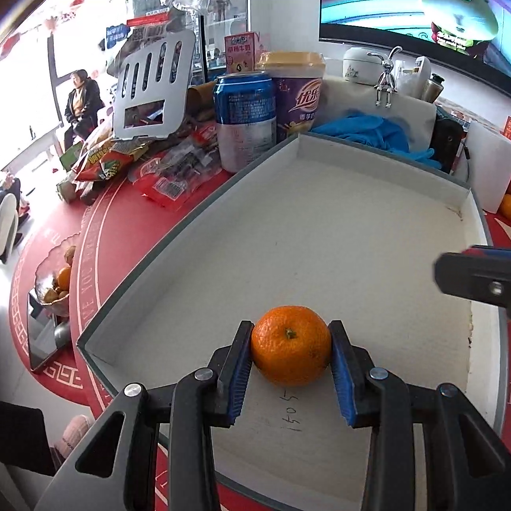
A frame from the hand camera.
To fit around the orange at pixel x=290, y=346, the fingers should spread 3 centimetres.
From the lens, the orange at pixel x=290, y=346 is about 9 centimetres away.
